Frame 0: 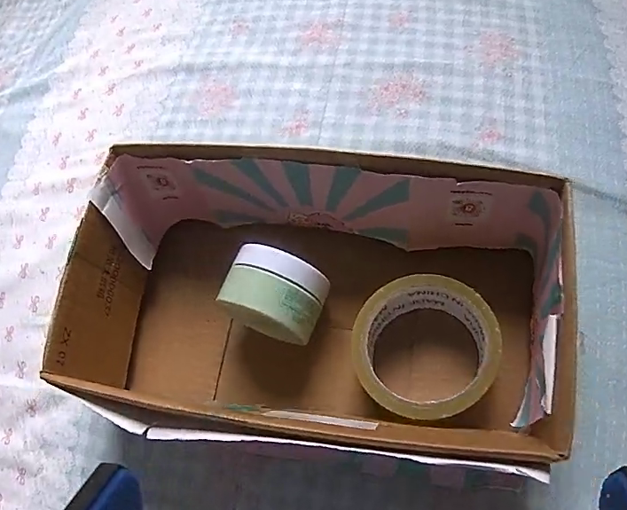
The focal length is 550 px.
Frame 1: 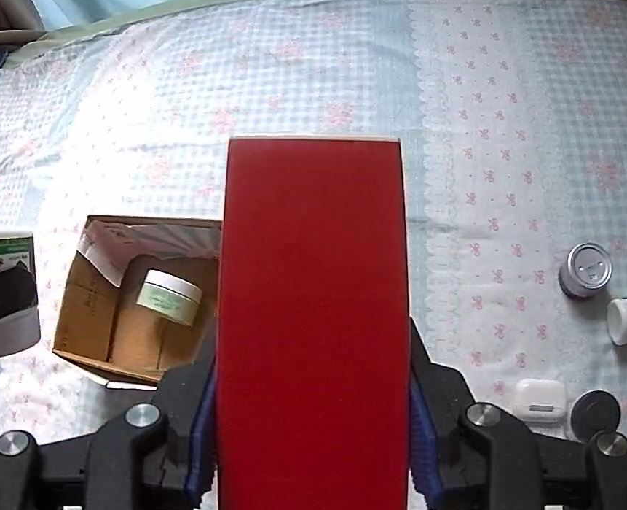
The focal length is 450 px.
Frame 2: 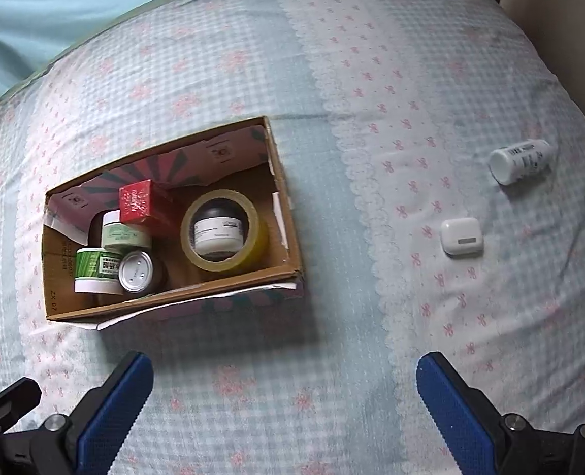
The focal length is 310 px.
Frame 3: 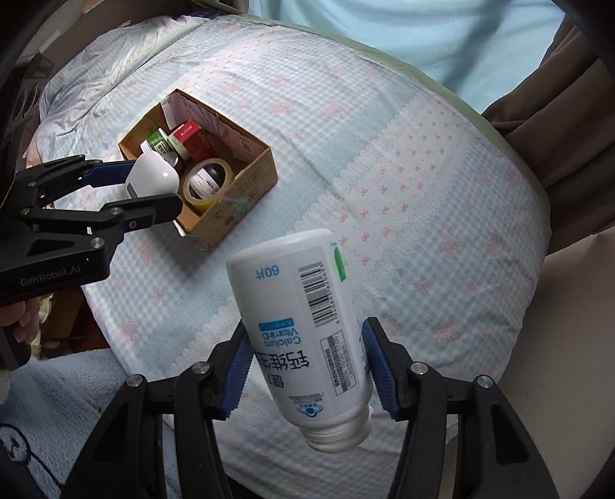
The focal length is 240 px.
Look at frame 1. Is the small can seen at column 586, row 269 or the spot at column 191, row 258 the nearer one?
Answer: The small can seen at column 586, row 269 is closer.
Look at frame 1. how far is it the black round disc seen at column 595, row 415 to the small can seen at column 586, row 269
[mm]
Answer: I'd say 143 millimetres.
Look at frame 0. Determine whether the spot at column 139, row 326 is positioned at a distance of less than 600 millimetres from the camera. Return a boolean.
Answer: True
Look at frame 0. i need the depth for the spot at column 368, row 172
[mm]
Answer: It's about 323 millimetres away.
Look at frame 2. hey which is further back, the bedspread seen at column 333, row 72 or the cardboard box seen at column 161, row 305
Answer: The bedspread is the farther one.
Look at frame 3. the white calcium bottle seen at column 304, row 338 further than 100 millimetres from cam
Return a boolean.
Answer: False
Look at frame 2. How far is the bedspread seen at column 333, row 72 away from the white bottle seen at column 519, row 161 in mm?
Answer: Estimated: 271 millimetres.
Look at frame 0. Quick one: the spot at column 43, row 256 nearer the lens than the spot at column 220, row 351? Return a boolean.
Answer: False
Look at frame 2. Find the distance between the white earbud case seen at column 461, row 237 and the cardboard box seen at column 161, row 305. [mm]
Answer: About 330 millimetres.
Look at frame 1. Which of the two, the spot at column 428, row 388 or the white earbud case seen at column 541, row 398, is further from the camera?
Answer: The white earbud case seen at column 541, row 398 is the more distant one.
